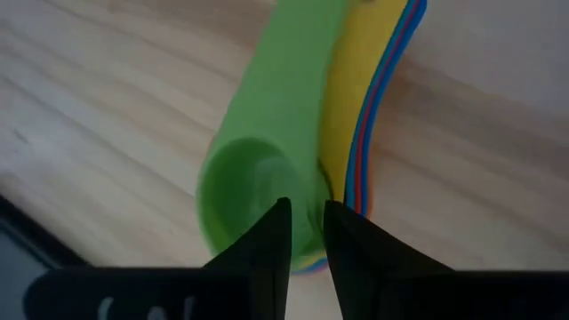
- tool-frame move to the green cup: left by 2.1 centimeters, up by 1.2 centimeters, forward by 1.6 centimeters
